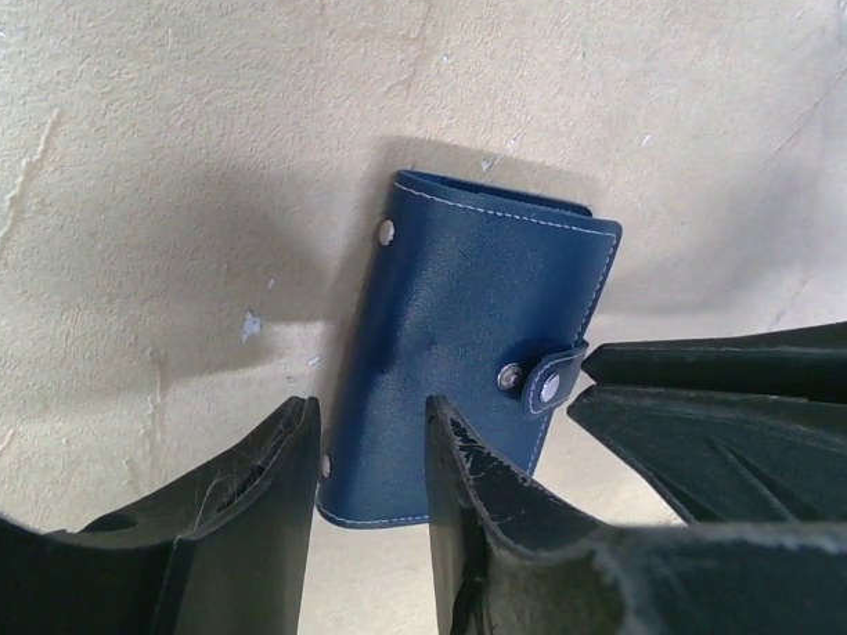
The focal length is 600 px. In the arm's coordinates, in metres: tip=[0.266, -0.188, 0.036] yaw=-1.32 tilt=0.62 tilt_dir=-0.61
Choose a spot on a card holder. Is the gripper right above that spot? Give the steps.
Card holder: pixel (493, 260)
Going straight down, the gripper lands at: (328, 358)
Offset right in the picture ≈ 0.044 m
Offset up in the picture ≈ 0.028 m
Picture right, in the arm's axes = (cos(yaw), sin(yaw)) = (cos(-1.32), sin(-1.32)) = (0.248, -0.969)
Picture up, in the arm's axes = (-sin(yaw), cos(yaw)) = (0.969, 0.248)
Move = offset right * picture right + offset up * picture up = 0.044 * (0.248, -0.969) + 0.028 * (0.969, 0.248) = (0.038, -0.036) m
New position = tip + move = (0.266, -0.188) + (0.038, -0.036) = (0.304, -0.224) m
Length of the move = sqrt(0.038^2 + (-0.036)^2) = 0.052 m
Lined up (within 0.02 m)? 0.052 >= 0.02, so no
